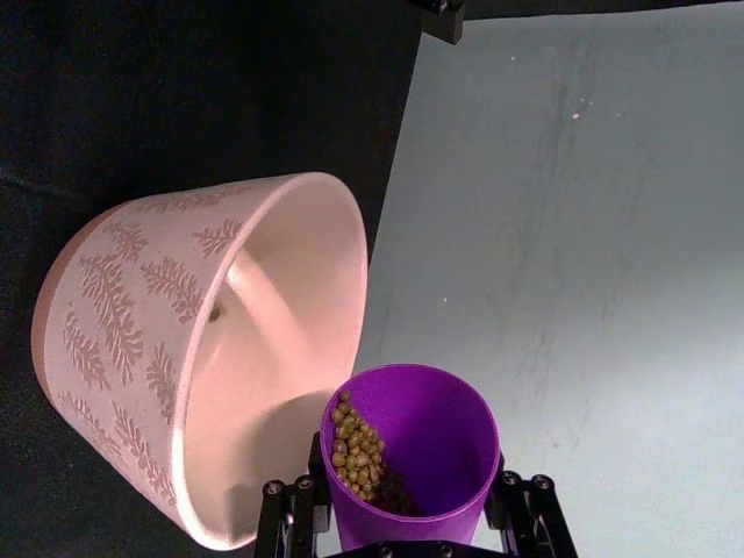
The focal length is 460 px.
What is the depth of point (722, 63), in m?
0.654
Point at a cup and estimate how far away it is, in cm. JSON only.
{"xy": [419, 446], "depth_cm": 16.8}
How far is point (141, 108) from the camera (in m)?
0.173
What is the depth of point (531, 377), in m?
0.690
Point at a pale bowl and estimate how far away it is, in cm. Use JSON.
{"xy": [234, 350], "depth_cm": 22.9}
